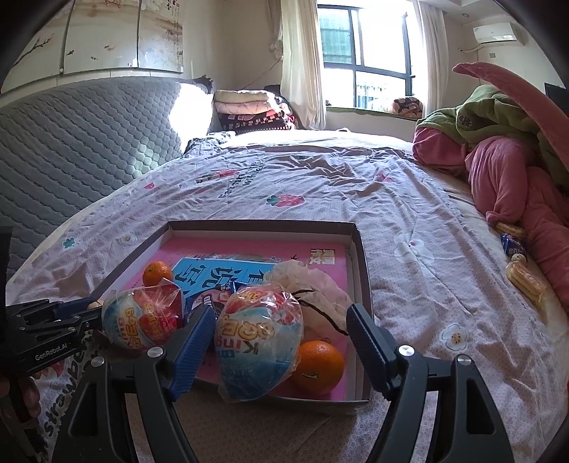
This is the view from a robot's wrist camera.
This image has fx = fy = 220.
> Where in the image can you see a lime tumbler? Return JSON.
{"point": null}
